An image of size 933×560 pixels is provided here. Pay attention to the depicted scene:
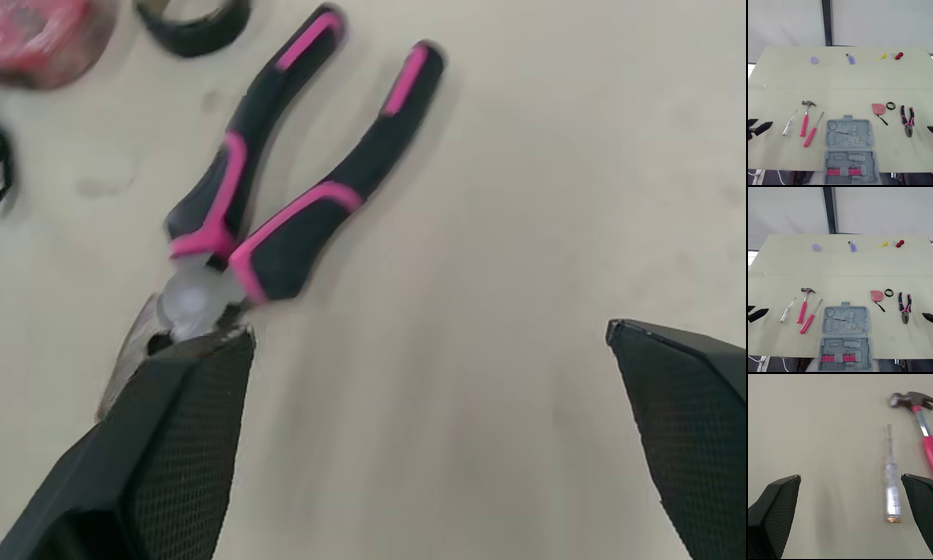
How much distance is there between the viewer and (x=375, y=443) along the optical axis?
0.480 feet

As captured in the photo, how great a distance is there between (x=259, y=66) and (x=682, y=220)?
0.496 ft

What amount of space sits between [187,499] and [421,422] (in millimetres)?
87

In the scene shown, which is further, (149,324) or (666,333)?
(149,324)

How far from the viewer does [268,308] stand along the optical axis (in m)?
0.164

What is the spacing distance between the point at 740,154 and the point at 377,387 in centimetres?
12.9

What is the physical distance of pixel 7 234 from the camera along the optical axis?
191 mm

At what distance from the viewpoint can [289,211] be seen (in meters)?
0.161

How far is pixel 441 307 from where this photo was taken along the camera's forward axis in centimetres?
15.6

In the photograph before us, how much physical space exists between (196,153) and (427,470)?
0.131 m

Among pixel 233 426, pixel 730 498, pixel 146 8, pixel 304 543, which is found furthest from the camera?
pixel 146 8

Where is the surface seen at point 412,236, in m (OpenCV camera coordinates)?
(0.012, -0.013, 0.164)

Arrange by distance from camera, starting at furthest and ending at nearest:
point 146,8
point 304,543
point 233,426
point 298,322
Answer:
point 146,8 → point 298,322 → point 304,543 → point 233,426

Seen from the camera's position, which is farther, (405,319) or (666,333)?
(405,319)

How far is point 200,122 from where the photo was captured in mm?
194

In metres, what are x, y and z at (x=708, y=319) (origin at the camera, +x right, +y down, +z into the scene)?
(0.092, 0.011, 0.143)

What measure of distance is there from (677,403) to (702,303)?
8.0cm

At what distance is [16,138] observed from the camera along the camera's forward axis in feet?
0.677

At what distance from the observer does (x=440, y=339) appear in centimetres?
15.3

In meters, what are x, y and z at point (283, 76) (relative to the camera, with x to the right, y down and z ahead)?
(-0.029, -0.067, 0.179)

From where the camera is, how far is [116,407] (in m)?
0.067

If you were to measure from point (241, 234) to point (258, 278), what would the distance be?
0.024 m

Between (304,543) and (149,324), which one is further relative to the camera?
(149,324)
